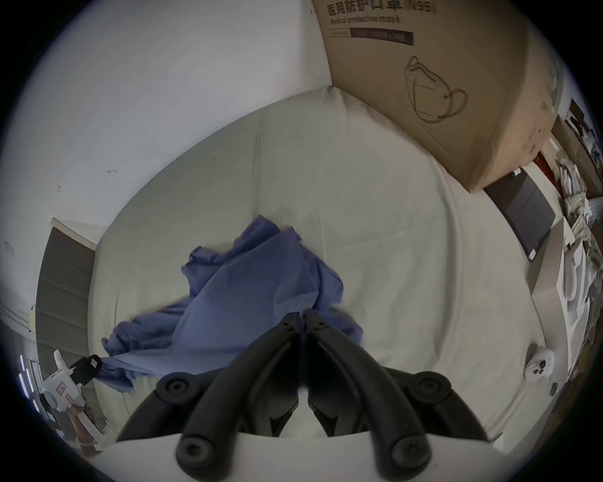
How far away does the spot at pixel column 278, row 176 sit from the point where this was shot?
30.9 centimetres
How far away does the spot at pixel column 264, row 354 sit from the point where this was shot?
6.5 centimetres
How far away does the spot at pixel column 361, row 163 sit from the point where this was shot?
27.7 centimetres
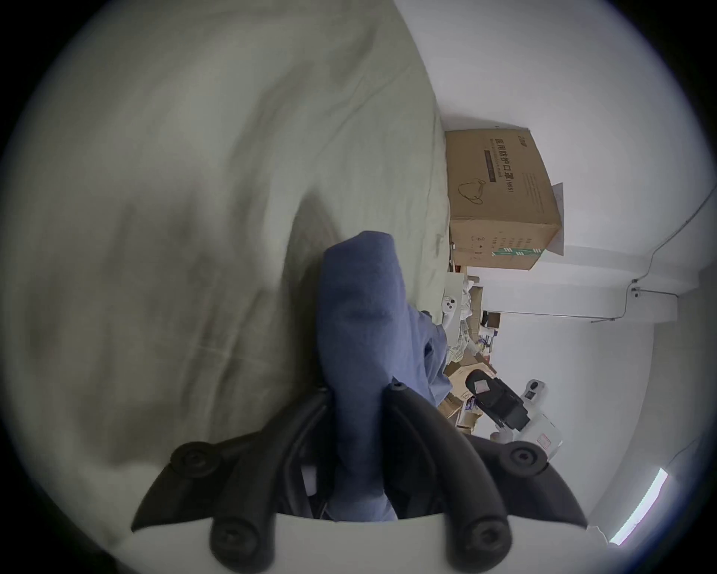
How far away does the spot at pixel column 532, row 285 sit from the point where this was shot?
237.6 centimetres
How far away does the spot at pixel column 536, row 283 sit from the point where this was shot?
235.8 centimetres
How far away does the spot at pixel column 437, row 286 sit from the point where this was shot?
50.7 centimetres
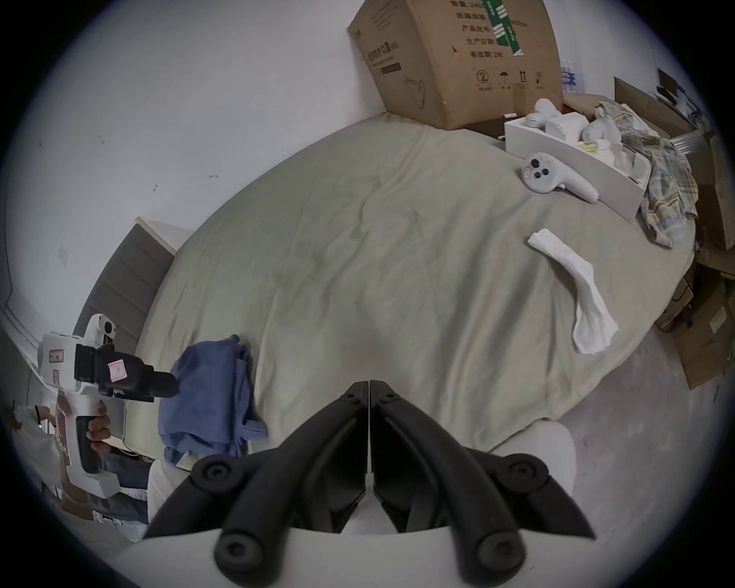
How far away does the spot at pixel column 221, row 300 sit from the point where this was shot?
38.6 centimetres
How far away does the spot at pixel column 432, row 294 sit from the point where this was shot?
22.1 centimetres
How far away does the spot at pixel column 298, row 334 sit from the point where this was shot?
25.9 centimetres
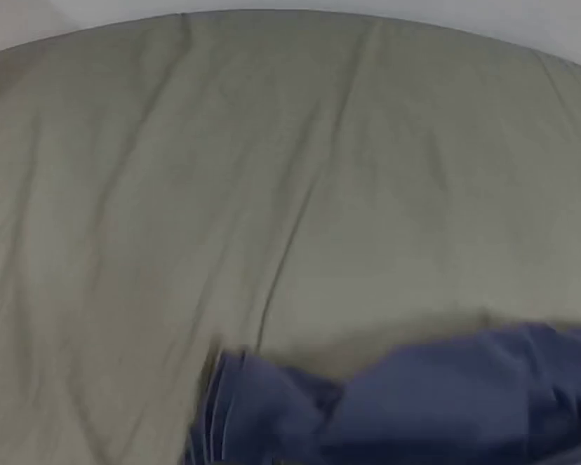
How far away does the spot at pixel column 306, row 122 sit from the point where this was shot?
34.9 centimetres
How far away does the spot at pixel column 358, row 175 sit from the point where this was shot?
30.1 centimetres
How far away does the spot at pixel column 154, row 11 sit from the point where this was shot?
59.6 centimetres
